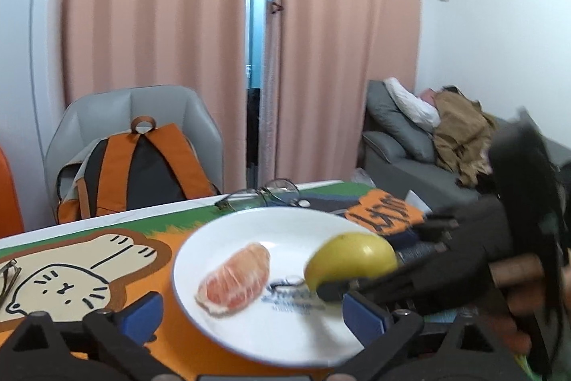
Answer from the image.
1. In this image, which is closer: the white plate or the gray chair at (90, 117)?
white plate
